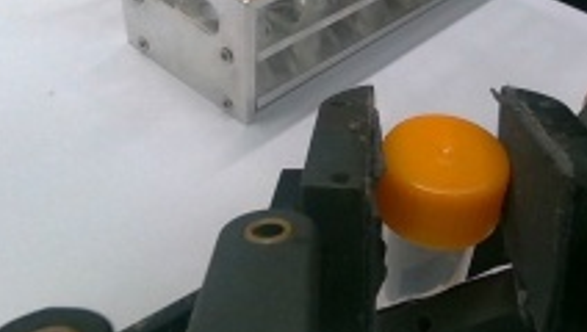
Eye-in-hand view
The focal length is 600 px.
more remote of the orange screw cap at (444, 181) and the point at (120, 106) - the point at (120, 106)
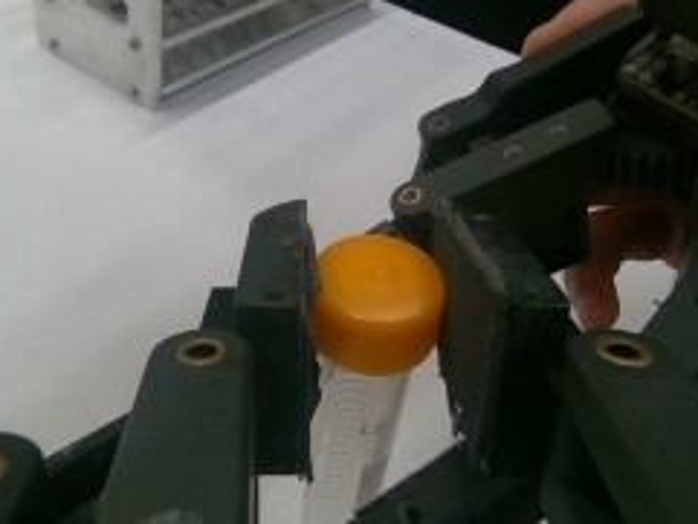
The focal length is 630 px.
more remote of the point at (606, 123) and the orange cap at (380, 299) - the point at (606, 123)
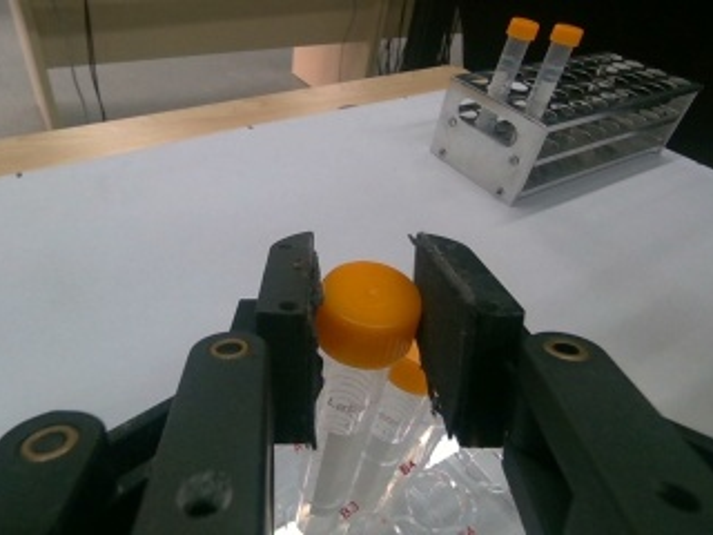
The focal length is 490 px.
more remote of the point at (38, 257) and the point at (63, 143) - the point at (63, 143)
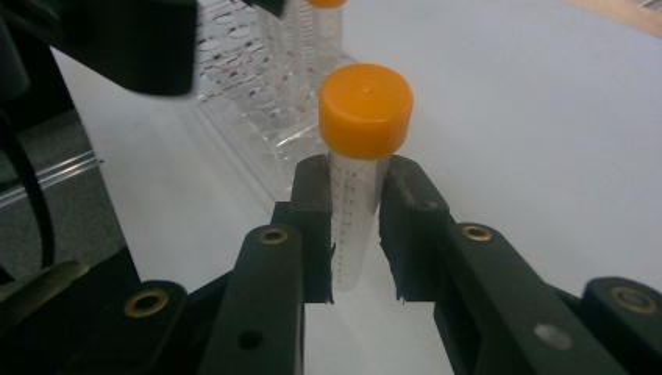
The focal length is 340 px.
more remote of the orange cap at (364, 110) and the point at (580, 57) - the point at (580, 57)
